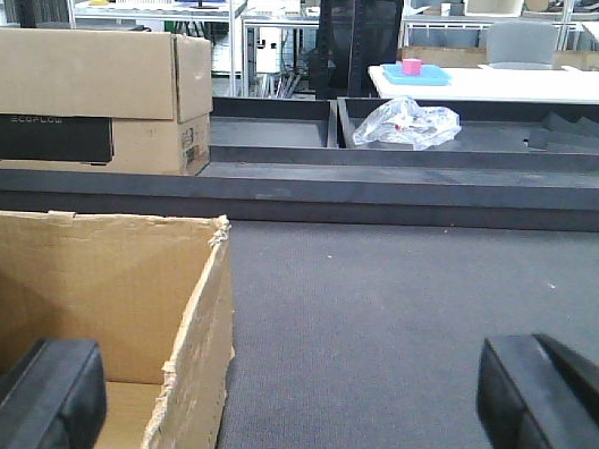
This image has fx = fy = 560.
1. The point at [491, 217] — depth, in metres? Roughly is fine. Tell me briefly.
In camera coordinates, the point at [491, 217] has a depth of 0.89 m.
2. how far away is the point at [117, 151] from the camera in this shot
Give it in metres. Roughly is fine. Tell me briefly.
From the viewpoint of this photo, the point at [117, 151] is 0.89 m away.
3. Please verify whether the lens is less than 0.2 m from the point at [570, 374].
Yes
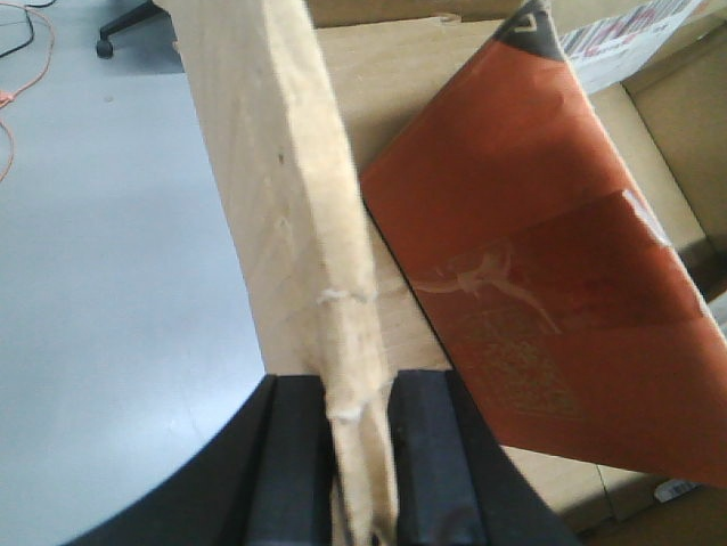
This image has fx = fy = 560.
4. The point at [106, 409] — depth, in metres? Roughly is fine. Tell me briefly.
In camera coordinates, the point at [106, 409] has a depth of 1.11 m.
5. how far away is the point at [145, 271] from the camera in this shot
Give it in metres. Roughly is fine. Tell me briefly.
From the viewpoint of this photo, the point at [145, 271] is 1.13 m away.
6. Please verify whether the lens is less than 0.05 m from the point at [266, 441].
No
